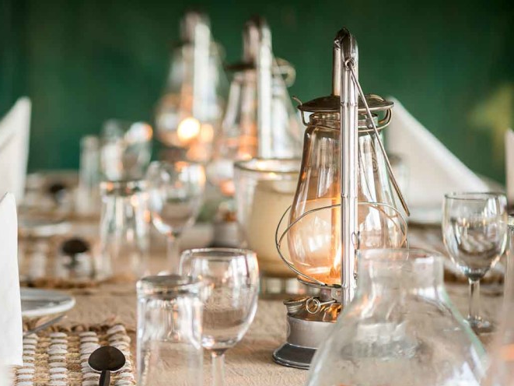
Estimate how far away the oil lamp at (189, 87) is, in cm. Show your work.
Edge pixels: (206, 16), (166, 159)
Real span ≈ 34.2 cm
Span in the image = sqrt((206 - 166)^2 + (159 - 16)^2) = 148 px
Focal length ≈ 2050 px
Distance = focal length * real span / span in the image = 2050 * 34.2 / 148 = 473.7 cm
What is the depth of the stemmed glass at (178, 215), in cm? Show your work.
Edge pixels: (172, 161), (172, 272)
Real span ≈ 13.8 cm
Span in the image = 272 - 161 = 111 px
Distance = focal length * real span / span in the image = 2050 * 13.8 / 111 = 254.9 cm
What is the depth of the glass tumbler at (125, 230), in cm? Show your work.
Edge pixels: (127, 180), (127, 281)
Real span ≈ 13.1 cm
Span in the image = 281 - 180 = 101 px
Distance = focal length * real span / span in the image = 2050 * 13.1 / 101 = 265.9 cm
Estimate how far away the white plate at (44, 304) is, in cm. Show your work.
Edge pixels: (20, 303), (75, 303)
Real span ≈ 6.2 cm
Span in the image = 75 - 20 = 55 px
Distance = focal length * real span / span in the image = 2050 * 6.2 / 55 = 231.1 cm
